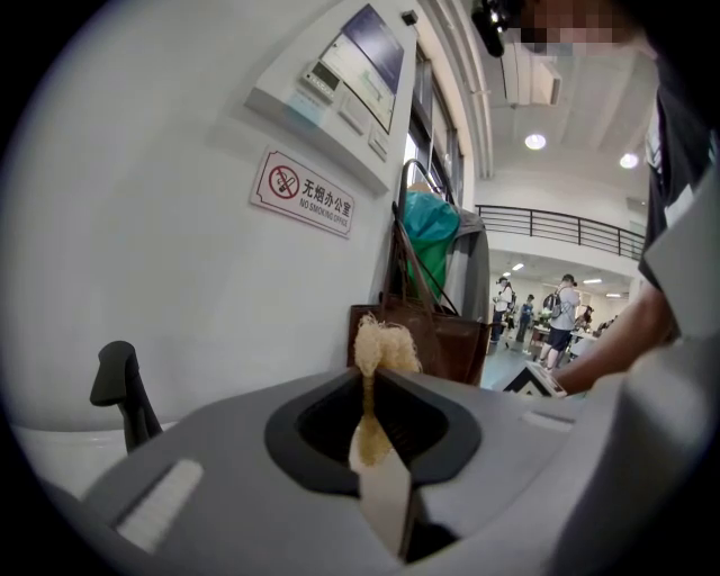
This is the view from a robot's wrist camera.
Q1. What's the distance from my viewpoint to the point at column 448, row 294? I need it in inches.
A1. 22.3in.

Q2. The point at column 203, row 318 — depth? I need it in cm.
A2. 21.2cm.

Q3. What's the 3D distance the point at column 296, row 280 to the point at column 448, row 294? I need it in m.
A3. 0.501m.

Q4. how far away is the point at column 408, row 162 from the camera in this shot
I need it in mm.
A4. 510mm.

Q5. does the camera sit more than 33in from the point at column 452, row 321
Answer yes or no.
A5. No.

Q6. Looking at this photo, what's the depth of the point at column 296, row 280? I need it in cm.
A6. 34.3cm.

